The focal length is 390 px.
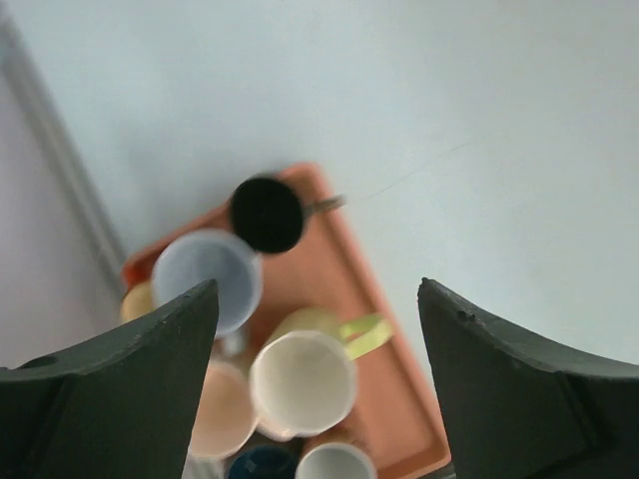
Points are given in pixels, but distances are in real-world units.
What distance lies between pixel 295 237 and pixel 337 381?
4.73 inches

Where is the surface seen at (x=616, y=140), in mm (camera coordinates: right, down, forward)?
(308, -107, 405)

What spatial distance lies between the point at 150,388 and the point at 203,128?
14.55 inches

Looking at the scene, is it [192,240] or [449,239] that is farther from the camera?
[449,239]

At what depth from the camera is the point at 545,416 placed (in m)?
0.07

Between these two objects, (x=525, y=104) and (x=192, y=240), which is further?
(x=525, y=104)

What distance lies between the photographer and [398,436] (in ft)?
1.38

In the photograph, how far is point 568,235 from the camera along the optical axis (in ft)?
1.36

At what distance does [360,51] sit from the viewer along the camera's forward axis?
1.327 feet

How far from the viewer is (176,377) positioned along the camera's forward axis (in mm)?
109

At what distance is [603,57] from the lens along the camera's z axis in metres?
0.40

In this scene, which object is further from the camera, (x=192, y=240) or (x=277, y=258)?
(x=277, y=258)

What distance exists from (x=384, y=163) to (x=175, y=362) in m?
0.34

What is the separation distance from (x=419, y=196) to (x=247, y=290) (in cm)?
21.0

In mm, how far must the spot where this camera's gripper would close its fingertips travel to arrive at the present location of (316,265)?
259

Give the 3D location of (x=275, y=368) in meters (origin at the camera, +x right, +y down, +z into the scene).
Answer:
(-0.038, 0.100, 0.309)

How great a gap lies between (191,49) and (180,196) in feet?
0.51

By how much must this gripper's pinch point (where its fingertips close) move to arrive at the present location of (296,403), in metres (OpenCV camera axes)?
(-0.020, 0.112, 0.164)

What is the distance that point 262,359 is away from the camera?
0.30 meters

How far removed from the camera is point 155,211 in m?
0.42

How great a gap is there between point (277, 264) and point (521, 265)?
263 mm

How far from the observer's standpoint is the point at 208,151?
1.369 ft

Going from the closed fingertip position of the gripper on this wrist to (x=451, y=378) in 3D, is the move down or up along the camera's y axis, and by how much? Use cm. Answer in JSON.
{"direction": "down", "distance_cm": 2.2}

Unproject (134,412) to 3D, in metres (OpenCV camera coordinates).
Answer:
(-0.041, 0.037, 0.085)

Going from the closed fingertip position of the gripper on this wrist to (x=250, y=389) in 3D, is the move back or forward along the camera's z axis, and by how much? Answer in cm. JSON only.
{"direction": "forward", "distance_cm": 17.3}
